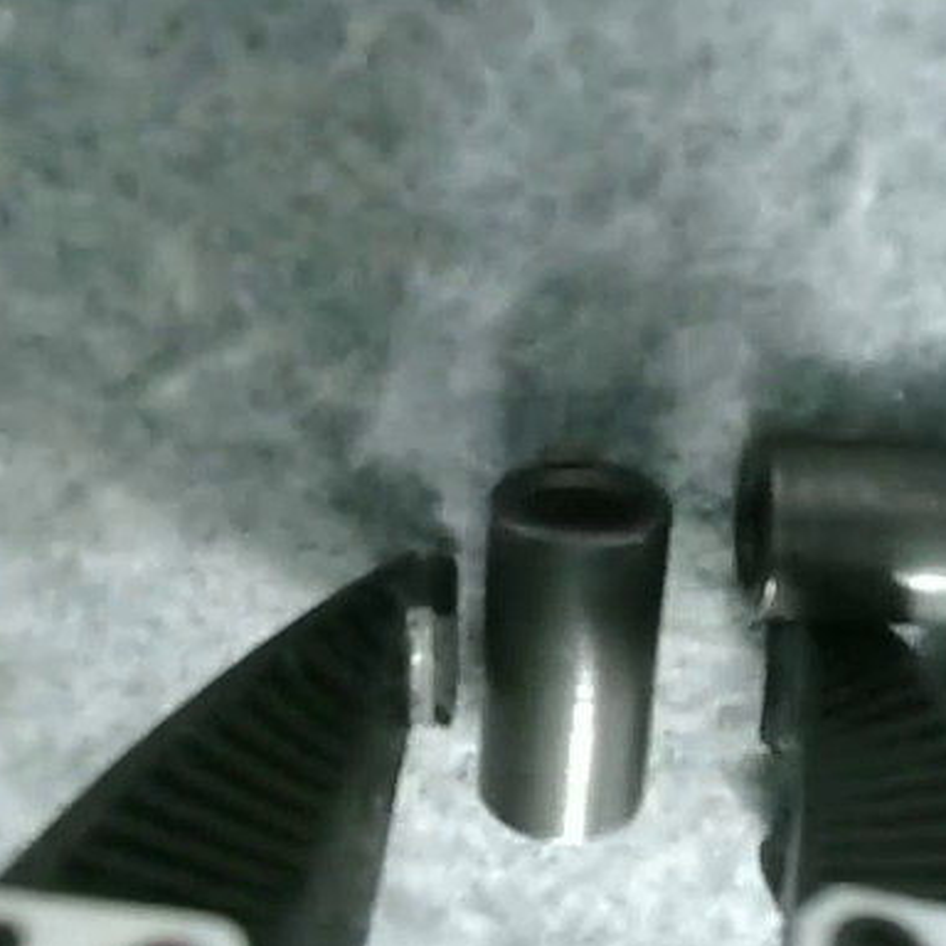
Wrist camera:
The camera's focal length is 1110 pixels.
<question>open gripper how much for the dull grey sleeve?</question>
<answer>Approximately 0.7 in</answer>
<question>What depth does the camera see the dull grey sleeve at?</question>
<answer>Approximately 4.3 in</answer>
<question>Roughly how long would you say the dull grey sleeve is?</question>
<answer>Approximately 1.6 in</answer>
